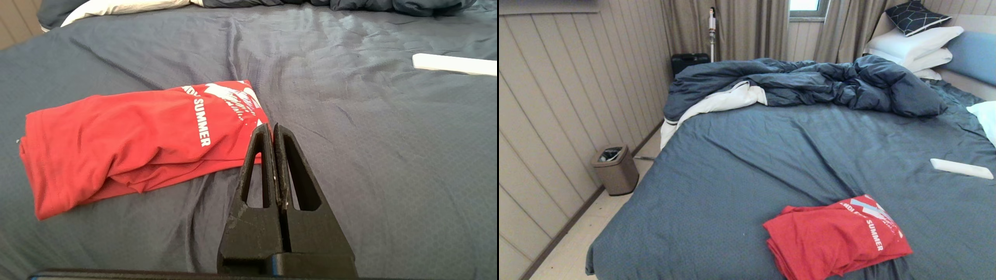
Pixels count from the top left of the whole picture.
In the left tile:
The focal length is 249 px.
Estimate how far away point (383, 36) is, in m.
0.622
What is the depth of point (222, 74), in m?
0.489
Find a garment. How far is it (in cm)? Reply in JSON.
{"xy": [128, 137], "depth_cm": 28.8}
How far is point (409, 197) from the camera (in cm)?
27.2
